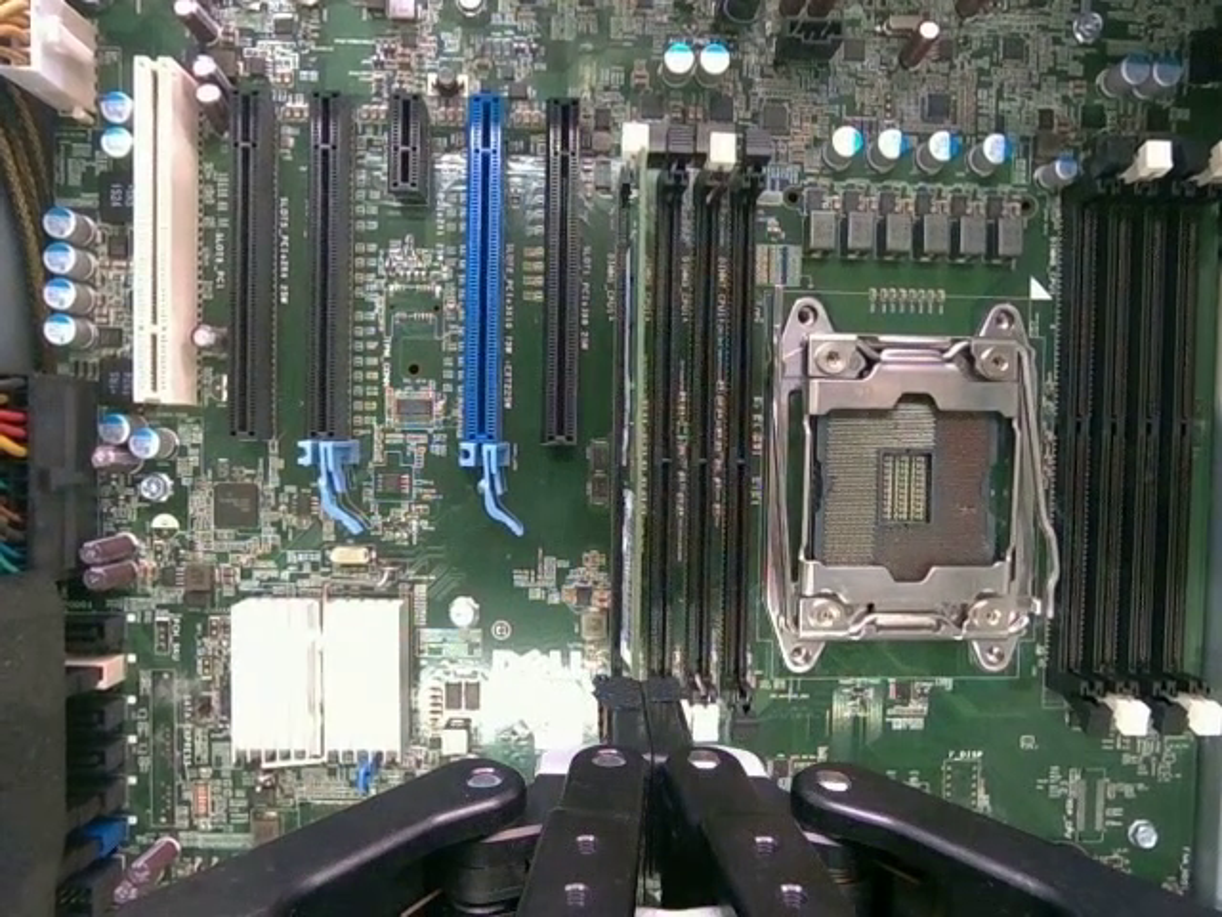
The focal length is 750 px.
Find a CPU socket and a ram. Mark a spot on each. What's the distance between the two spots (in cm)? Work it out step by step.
CPU socket: pixel (907, 478), depth ≈ 20.7 cm
Ram: pixel (631, 383), depth ≈ 20.4 cm
Offset across the image ≈ 8.1 cm
Depth offset = 20.7 - 20.4 = 0.3 cm
Straight-line distance = sqrt(offset across the image^2 + depth offset^2) = sqrt(8.1^2 + 0.3^2) = 8.1 cm
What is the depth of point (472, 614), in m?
0.21
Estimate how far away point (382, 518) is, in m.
0.20
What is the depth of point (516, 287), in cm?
20.4
